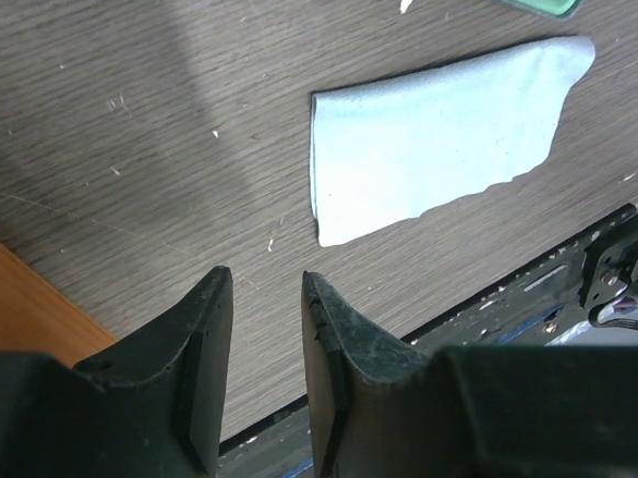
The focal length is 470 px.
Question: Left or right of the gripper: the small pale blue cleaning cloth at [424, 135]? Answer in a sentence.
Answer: For the small pale blue cleaning cloth, it's right.

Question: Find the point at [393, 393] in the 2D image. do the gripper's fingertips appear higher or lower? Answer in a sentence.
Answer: The gripper's fingertips are higher in the 2D image.

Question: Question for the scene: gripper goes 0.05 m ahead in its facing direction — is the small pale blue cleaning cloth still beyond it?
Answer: yes

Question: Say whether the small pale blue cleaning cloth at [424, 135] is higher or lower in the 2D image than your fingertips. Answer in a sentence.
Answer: The small pale blue cleaning cloth at [424, 135] is higher in the 2D image.

